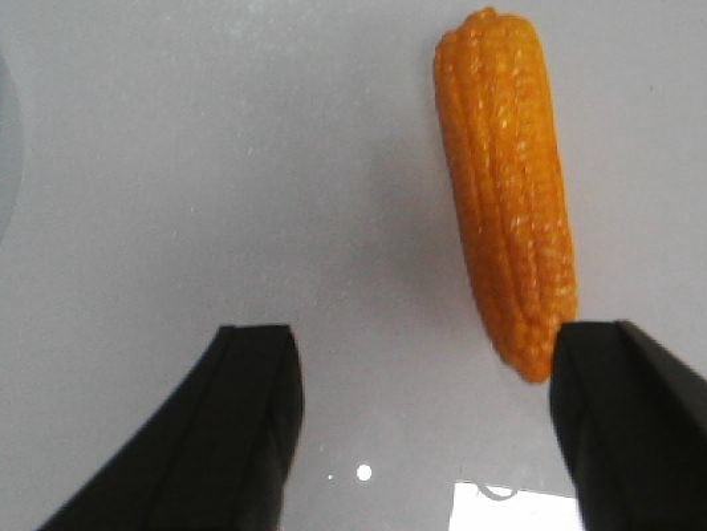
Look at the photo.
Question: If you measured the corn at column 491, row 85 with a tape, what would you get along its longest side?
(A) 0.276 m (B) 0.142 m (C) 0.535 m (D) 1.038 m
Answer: (B) 0.142 m

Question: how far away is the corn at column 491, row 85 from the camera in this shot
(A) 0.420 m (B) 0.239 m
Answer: (B) 0.239 m

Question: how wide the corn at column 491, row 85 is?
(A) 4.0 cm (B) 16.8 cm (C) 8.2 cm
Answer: (A) 4.0 cm

